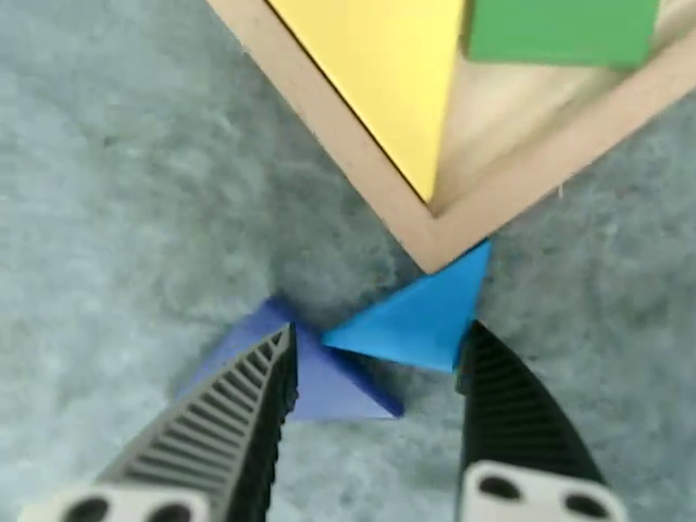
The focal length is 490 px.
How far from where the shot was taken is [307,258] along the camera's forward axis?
133mm

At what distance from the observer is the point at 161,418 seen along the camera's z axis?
0.090 metres

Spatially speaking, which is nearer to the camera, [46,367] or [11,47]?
[11,47]

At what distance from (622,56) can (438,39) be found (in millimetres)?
39

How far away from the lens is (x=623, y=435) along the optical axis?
0.133 meters

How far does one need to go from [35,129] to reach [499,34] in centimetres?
12.4

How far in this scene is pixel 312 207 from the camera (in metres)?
0.129

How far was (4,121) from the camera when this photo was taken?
0.137 metres

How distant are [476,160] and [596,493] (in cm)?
7.5

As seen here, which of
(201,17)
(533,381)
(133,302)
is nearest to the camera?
(533,381)

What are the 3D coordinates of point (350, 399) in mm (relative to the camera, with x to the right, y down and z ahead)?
(1, 37, 132)

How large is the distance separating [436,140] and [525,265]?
0.132 feet

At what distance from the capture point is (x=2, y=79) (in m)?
0.135

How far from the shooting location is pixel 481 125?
0.384ft

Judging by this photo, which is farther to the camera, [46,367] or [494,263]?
[46,367]

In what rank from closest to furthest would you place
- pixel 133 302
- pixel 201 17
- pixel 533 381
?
pixel 533 381 → pixel 201 17 → pixel 133 302

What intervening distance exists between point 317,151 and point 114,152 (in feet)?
0.184

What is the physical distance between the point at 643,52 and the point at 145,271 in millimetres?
134

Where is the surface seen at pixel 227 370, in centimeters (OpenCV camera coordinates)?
(-2.5, 2.2, 10.3)

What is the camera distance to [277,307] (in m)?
0.134

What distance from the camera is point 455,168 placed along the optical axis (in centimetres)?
12.0

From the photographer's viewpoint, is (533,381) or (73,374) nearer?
(533,381)

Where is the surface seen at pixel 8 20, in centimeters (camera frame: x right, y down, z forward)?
(-9.1, -6.5, 13.0)
